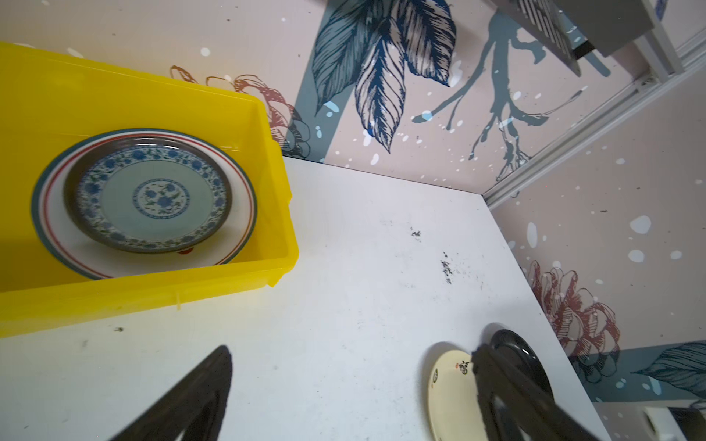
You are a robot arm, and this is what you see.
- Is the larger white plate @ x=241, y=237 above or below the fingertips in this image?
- Above.
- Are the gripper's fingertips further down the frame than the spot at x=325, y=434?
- No.
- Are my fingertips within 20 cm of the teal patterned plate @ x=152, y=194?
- No.
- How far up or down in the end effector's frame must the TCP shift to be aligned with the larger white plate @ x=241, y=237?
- Down by 7.5 cm.
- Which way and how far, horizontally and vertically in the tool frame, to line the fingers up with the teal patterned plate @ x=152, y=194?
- Left by 23.2 cm; down by 2.4 cm.
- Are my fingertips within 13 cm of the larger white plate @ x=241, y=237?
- No.
